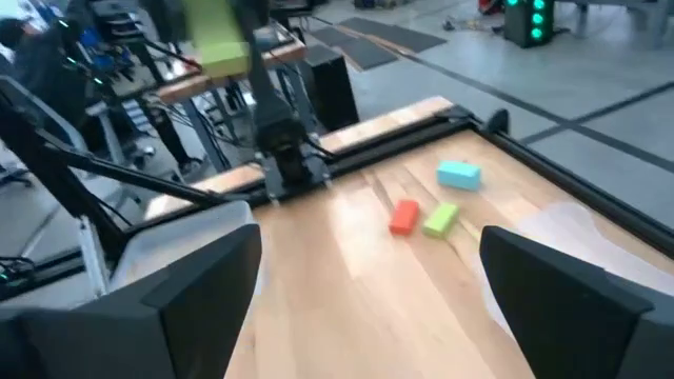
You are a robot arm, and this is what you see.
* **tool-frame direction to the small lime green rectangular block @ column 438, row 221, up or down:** down
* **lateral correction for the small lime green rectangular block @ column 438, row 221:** right
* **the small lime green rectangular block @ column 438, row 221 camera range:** 48.4 centimeters
